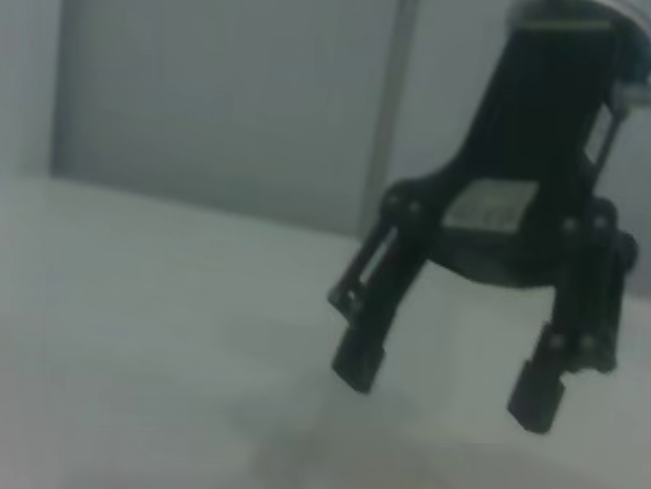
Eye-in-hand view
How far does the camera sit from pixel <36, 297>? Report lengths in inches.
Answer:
Around 29.7 inches
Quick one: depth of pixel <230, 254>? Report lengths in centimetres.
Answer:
Around 87.2 centimetres
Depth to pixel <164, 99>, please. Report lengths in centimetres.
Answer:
Around 97.3 centimetres
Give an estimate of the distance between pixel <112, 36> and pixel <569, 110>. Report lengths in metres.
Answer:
Around 0.554 metres
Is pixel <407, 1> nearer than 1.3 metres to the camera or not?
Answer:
Yep
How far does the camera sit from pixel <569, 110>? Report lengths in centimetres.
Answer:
Around 48.0 centimetres
